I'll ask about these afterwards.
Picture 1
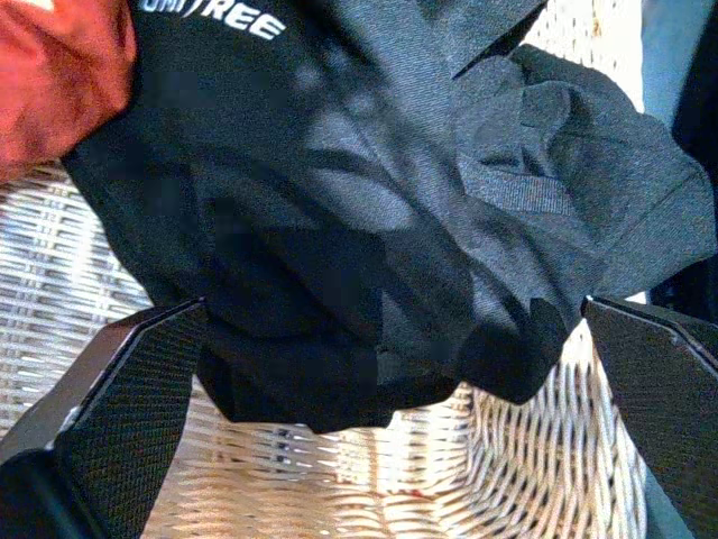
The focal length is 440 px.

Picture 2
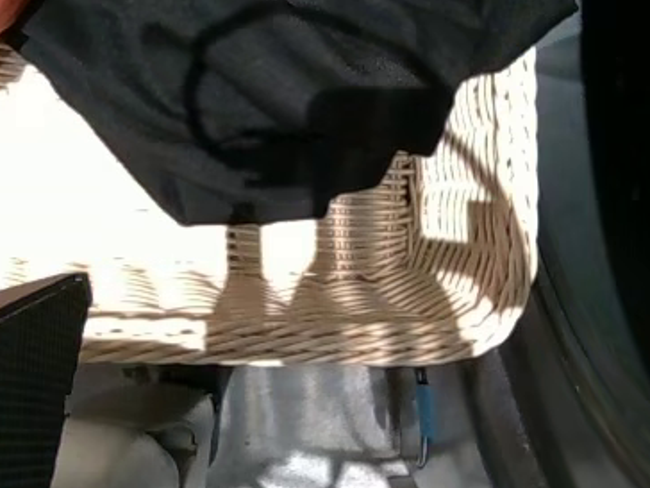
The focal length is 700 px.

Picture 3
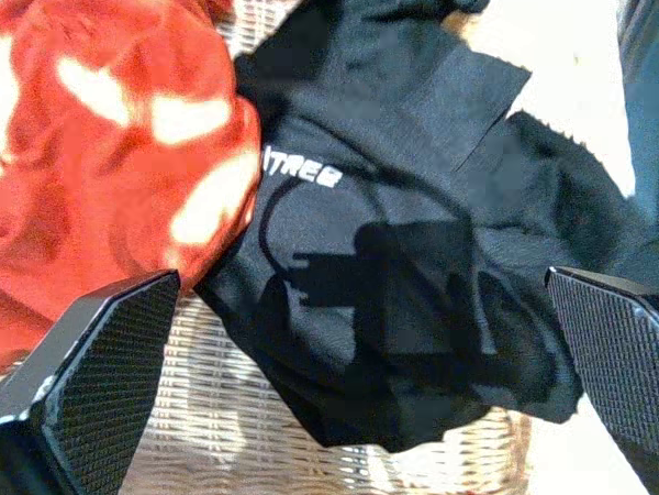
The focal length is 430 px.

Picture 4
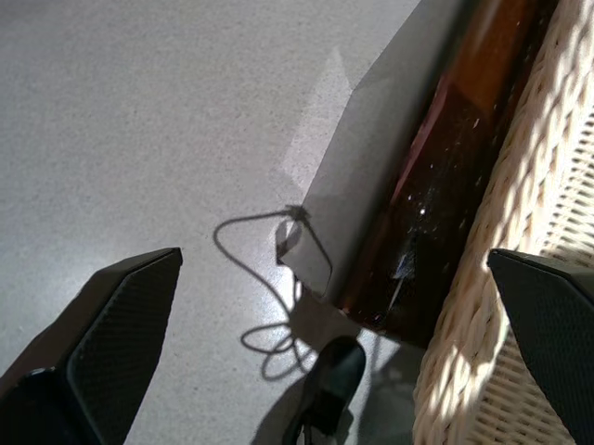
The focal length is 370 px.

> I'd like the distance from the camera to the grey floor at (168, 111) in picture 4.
56.1cm
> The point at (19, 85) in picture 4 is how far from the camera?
57.9cm
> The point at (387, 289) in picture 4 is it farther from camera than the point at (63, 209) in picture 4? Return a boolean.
False
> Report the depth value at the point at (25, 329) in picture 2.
8.5cm
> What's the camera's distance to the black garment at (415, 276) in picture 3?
19.4cm
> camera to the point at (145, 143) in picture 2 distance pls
27.8cm
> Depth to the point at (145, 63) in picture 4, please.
56.8cm
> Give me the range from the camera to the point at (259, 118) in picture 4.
55.3cm
